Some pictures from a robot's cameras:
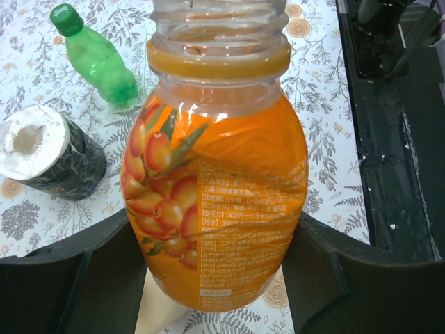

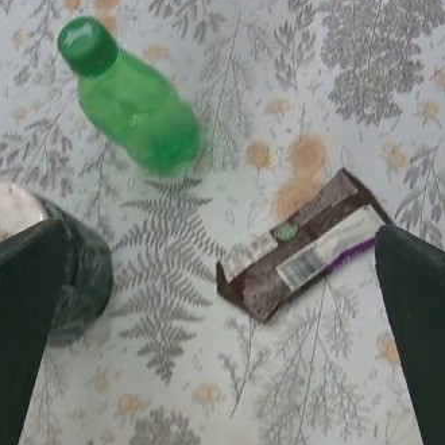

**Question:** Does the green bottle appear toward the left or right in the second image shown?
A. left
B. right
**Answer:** A

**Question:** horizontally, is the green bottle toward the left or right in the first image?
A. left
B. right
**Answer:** A

